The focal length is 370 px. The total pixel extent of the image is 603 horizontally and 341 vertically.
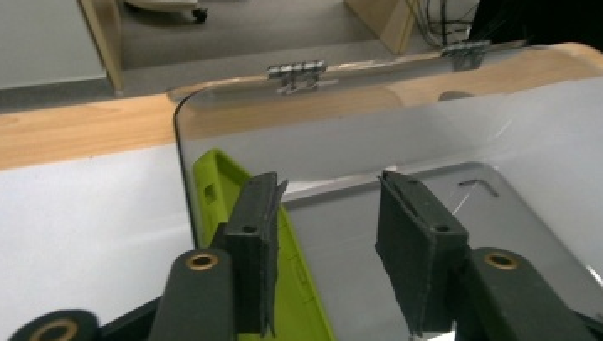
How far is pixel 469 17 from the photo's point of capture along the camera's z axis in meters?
1.89

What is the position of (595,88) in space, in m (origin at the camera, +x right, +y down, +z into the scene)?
(0.164, -0.046, 0.208)

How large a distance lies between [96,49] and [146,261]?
1237mm

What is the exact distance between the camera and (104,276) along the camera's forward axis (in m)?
0.21

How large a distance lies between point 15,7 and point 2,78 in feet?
0.87

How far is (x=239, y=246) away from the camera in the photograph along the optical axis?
0.07 meters

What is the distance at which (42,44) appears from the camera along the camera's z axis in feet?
3.70

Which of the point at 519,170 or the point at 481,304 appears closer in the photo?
the point at 481,304

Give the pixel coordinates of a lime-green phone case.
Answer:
[289,289]

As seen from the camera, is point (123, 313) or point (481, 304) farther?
point (123, 313)

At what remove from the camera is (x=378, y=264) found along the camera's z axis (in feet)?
0.73

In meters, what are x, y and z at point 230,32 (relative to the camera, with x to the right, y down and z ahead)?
(-0.324, -0.630, 1.676)

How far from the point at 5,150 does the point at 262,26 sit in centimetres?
158.8

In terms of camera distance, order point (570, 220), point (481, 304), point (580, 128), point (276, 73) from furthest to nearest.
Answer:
1. point (570, 220)
2. point (580, 128)
3. point (276, 73)
4. point (481, 304)

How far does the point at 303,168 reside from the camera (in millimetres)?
247

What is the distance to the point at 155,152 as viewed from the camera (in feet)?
0.91

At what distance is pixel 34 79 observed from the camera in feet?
3.94

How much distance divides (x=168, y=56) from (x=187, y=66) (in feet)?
0.38
